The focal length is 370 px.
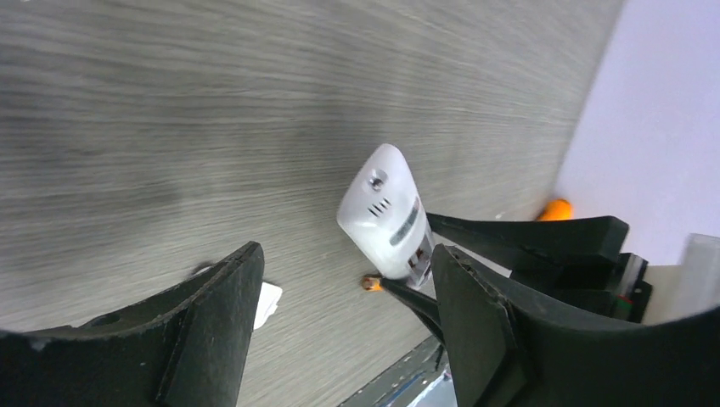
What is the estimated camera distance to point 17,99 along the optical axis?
4.22 inches

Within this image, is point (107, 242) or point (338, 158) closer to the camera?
point (107, 242)

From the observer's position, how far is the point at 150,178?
14.3 centimetres

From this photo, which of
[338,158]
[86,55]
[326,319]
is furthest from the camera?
[326,319]

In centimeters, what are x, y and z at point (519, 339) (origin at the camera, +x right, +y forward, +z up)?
(3.3, 7.5, -2.8)

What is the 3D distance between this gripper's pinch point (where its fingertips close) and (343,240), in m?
0.106

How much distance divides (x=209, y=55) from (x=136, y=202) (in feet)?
0.211

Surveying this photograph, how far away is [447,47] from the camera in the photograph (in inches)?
10.52

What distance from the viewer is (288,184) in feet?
0.651

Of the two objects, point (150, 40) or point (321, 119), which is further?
point (321, 119)

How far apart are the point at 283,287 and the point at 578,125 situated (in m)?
0.703

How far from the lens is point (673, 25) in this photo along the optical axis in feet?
1.974

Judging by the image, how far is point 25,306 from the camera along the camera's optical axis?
127 millimetres

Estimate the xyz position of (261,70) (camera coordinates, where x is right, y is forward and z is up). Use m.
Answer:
(-0.044, 0.163, 0.060)

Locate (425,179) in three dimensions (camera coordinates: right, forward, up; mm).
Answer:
(56, 312, 21)

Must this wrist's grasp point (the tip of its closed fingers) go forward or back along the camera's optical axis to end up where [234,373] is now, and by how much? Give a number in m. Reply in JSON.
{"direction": "back", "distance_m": 0.038}

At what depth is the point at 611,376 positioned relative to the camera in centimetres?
5.3

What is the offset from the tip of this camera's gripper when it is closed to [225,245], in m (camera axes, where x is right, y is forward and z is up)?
(-0.064, 0.033, -0.002)

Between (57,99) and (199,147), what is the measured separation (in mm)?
50

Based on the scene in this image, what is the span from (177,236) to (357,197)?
82mm

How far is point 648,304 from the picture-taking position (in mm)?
162

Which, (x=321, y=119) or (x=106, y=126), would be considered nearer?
(x=106, y=126)

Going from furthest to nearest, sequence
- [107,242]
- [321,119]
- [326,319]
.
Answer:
[326,319] → [321,119] → [107,242]

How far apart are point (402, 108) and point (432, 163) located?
0.244 ft

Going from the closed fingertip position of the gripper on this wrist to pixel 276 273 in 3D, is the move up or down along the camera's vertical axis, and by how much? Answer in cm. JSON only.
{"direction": "down", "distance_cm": 2.2}

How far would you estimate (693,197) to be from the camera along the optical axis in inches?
24.13
